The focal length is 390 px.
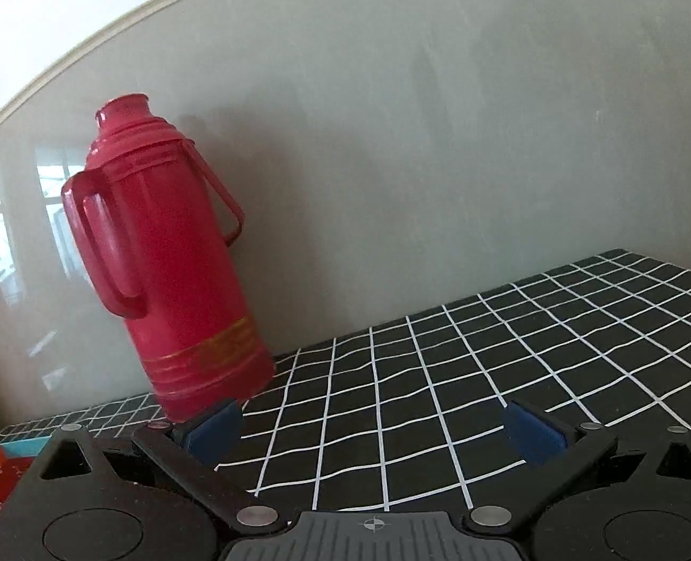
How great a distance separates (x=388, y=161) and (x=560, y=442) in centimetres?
43.4

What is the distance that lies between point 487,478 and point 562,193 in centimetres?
41.7

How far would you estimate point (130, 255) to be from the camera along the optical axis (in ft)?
1.134

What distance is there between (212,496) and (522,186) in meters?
0.510

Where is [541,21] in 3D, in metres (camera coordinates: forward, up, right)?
(0.425, 0.373, 0.267)

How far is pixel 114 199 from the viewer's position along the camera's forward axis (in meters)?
0.335

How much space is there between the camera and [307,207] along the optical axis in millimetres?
488

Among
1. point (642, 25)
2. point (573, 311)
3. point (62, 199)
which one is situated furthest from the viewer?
point (642, 25)

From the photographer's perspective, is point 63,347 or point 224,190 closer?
point 224,190

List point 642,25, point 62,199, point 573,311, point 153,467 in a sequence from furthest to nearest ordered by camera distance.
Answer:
1. point 642,25
2. point 573,311
3. point 62,199
4. point 153,467

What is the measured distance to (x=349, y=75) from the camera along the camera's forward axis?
17.90 inches

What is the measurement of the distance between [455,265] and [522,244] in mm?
96

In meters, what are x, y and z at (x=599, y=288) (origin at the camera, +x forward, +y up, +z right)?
(0.378, -0.005, 0.281)

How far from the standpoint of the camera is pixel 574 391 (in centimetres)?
24.1

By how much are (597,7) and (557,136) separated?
0.254m

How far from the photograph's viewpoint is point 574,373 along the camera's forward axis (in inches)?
10.23

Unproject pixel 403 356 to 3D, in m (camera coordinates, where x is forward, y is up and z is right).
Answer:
(0.388, -0.075, 0.057)

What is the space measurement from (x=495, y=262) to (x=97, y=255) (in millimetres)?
460

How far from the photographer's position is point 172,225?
1.196 ft

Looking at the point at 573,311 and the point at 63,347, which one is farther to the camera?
the point at 63,347

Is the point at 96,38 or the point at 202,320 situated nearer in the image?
the point at 202,320

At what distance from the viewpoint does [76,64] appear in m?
0.453

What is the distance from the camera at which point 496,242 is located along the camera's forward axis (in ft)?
1.600
